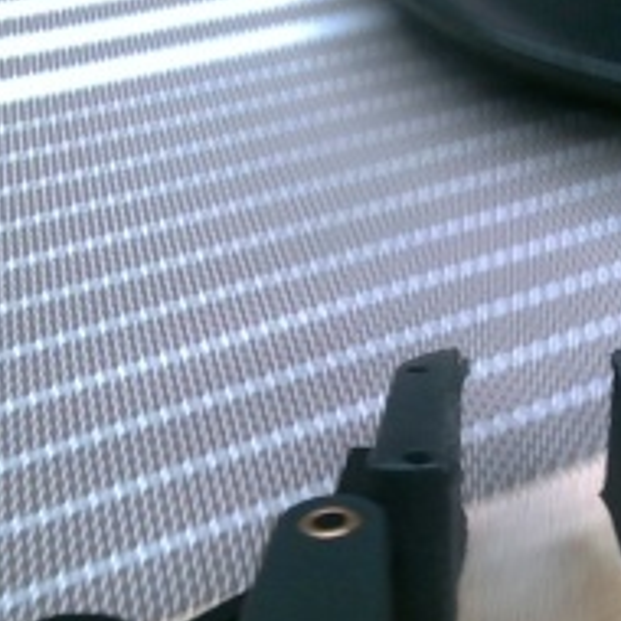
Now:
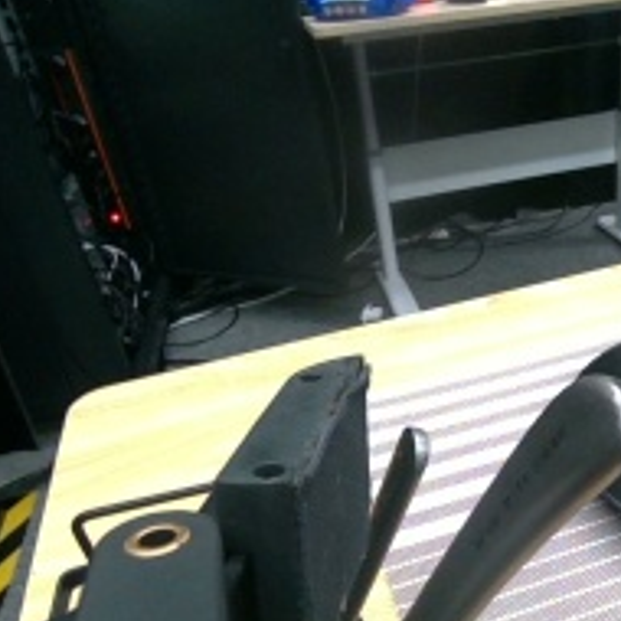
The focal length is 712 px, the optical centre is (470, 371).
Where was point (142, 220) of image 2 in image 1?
out of view
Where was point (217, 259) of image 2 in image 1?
out of view
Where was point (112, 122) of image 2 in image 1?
out of view
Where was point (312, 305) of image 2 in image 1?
out of view
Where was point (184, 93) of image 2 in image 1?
out of view
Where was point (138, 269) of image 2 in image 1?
out of view
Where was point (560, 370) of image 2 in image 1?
out of view
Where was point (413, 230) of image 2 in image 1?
out of view
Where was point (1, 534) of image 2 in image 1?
out of view
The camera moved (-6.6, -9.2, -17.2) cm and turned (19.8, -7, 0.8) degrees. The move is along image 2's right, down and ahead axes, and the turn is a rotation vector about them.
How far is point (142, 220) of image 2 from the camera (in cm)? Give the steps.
Match in image 1: out of view, so can't triangulate
Estimated depth ≈ 185.6 cm
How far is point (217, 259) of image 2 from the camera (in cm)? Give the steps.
Match in image 1: out of view, so can't triangulate
Estimated depth ≈ 188.5 cm
